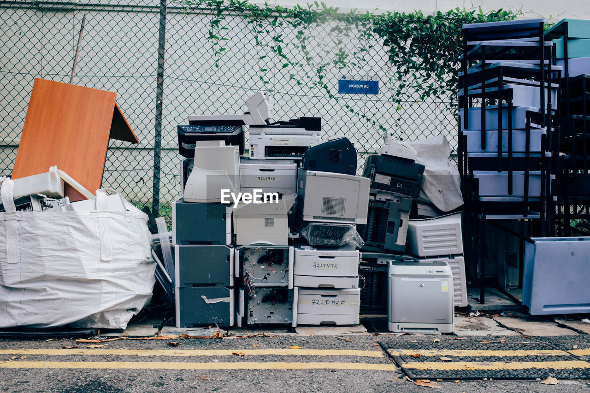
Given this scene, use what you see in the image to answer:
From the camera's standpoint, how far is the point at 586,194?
390 centimetres

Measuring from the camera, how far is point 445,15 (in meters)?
4.57

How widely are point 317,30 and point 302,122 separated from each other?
163 centimetres

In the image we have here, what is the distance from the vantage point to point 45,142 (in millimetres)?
3529

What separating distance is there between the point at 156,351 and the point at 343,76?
3.62 meters

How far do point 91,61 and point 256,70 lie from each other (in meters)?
2.51

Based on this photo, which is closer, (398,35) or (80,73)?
(398,35)

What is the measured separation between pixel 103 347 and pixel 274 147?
197 centimetres

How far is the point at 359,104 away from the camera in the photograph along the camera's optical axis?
5301 mm

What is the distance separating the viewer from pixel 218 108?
568cm

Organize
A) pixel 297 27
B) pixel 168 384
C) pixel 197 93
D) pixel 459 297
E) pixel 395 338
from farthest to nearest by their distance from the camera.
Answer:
1. pixel 197 93
2. pixel 297 27
3. pixel 459 297
4. pixel 395 338
5. pixel 168 384

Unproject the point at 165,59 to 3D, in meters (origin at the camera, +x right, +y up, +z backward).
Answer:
(-1.83, 1.94, -5.91)

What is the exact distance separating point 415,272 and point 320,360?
3.60 ft

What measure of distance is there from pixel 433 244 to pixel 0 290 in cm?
332

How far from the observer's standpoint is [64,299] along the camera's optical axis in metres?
2.80

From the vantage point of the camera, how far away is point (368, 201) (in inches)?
142

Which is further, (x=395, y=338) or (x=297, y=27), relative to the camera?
(x=297, y=27)

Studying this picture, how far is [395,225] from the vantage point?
3.65 metres

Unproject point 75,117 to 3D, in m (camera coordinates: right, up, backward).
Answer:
(-1.90, 0.68, -3.61)

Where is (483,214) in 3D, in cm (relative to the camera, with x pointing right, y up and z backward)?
(171, -16, -379)

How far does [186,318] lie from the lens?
3178 millimetres

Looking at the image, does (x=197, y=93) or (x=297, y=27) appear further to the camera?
(x=197, y=93)

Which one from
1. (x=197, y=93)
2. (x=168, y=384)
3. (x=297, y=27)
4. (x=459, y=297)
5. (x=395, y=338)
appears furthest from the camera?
(x=197, y=93)
